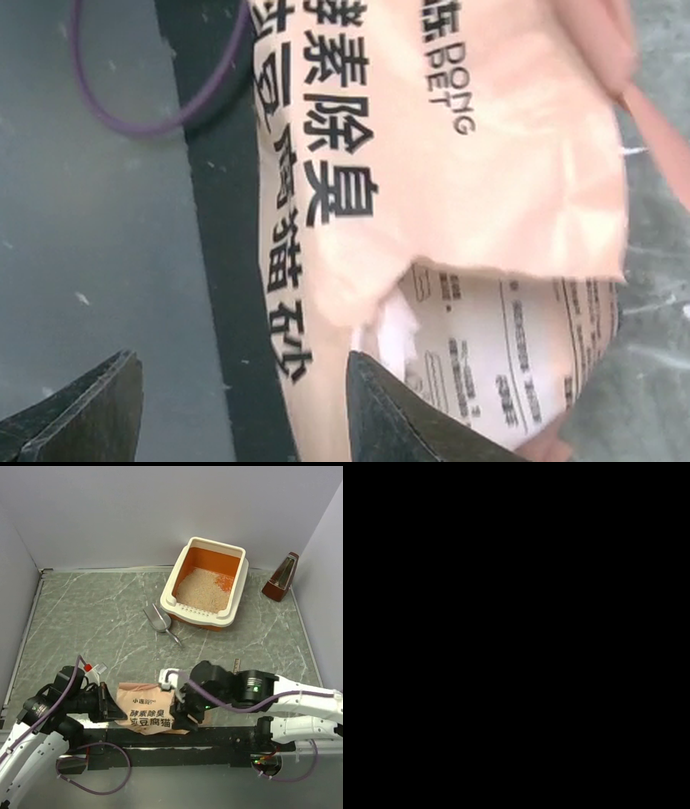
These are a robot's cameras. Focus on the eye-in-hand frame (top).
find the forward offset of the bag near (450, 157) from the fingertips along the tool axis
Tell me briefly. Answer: 8.3cm ahead.
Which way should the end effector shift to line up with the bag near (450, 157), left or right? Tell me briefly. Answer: Right, I think.
